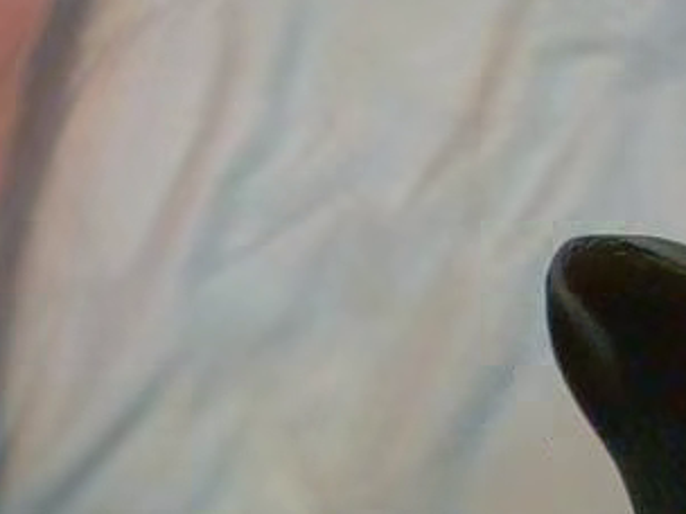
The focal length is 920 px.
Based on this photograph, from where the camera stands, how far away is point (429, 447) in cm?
24.6

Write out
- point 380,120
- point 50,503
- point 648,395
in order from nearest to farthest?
point 648,395 → point 50,503 → point 380,120

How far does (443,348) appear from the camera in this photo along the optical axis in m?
0.254

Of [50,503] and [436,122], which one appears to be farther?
[436,122]

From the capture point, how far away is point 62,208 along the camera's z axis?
26.8 centimetres

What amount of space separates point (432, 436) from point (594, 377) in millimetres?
147

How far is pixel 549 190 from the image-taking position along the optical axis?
0.276 m

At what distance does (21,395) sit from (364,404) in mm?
94

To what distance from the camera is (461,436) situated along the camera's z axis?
246mm

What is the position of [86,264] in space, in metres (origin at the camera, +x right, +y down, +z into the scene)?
(-0.075, 0.003, 0.261)

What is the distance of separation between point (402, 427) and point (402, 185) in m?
0.071

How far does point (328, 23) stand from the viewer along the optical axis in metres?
0.314

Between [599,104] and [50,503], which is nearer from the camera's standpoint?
[50,503]

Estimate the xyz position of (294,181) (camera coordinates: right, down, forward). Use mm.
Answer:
(-15, -23, 276)

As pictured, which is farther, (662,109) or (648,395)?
(662,109)

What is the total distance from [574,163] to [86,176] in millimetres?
146

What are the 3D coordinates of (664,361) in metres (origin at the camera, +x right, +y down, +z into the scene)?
(0.029, 0.009, 0.090)

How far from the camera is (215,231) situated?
0.877 ft

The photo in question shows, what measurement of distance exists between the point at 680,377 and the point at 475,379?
164mm

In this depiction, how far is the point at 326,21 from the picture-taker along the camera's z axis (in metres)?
0.315

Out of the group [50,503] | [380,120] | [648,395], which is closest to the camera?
[648,395]

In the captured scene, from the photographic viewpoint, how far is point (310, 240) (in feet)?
0.875

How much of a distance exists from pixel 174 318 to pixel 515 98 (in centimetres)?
12.7
